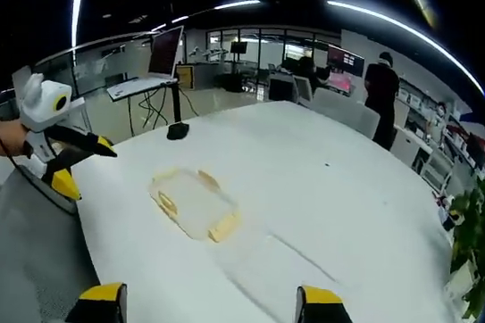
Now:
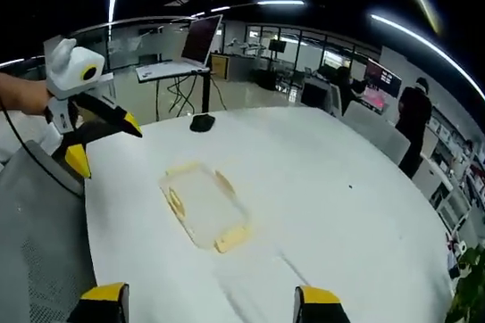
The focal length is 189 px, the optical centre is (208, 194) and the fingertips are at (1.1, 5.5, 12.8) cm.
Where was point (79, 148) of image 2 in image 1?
[65, 172]
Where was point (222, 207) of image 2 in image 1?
[210, 201]
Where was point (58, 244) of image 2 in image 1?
[59, 258]
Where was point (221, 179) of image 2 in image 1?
[205, 177]
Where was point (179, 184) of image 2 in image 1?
[167, 187]
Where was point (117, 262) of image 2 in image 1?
[119, 267]
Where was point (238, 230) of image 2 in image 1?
[228, 218]
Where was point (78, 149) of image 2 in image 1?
[63, 173]
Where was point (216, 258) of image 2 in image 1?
[212, 247]
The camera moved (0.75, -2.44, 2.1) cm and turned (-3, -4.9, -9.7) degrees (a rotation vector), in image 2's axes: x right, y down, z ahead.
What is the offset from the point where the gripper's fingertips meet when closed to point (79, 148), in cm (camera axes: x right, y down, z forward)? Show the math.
Same point in image 1: (65, 172)
Lens distortion: too large to triangulate
Estimated depth ≈ 19.5 cm
Right of the camera ≈ -16.5 cm
Down from the camera ≈ -5.9 cm
From the fingertips = (right, down, depth) - fingertips = (-16.5, -5.9, 19.5) - (1.1, 5.5, 12.8) = (-17.6, -11.4, 6.7) cm
Between the fingers? no
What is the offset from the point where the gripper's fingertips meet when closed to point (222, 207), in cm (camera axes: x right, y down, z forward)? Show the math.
Same point in image 1: (210, 201)
Lens distortion: small
With the camera's turn undone = (210, 201) rotated by (3, 4.9, 9.7) degrees = (226, 193)
Shift in y = 193 - 207 = -14 px
Pixels from centre = 193 - 194 = -1 px
Depth = (focal length × move down - pixels from centre × move ahead) / shift = (189 × (-2.44) - (-1) × 2.1) / (-14) = (-461.16 - (-2.1)) / (-14) = -459.06 / (-14) = 32.8 cm
Right of the camera = (x - centre x) × depth / focal length = (222 - 208) × 32.8 / 189 = 2.4 cm
Down from the camera = (y - centre y) × depth / focal length = (207 - 194) × 32.8 / 189 = 2.3 cm
From the fingertips = (right, down, depth) - fingertips = (2.4, 2.3, 32.8) - (1.1, 5.5, 12.8) = (1.3, -3.2, 20.0) cm
Between the fingers? no
